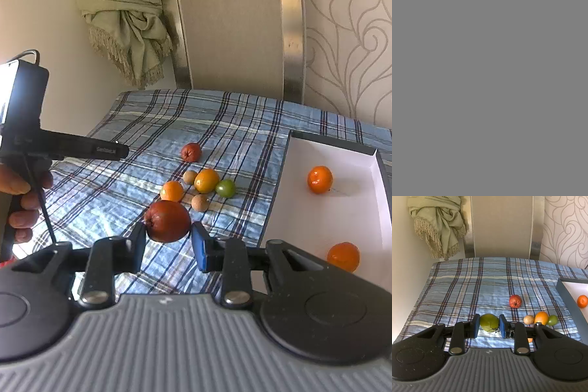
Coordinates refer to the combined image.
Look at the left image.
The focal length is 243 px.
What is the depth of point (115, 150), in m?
0.239
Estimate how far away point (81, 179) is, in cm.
42.7
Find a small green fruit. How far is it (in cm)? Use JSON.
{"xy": [226, 188], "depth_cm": 32.9}
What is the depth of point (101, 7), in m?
0.518
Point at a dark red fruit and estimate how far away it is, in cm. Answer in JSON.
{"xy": [168, 221], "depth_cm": 13.0}
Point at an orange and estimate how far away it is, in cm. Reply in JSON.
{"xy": [206, 180], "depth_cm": 34.0}
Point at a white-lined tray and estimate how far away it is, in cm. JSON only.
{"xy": [326, 150], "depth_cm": 35.0}
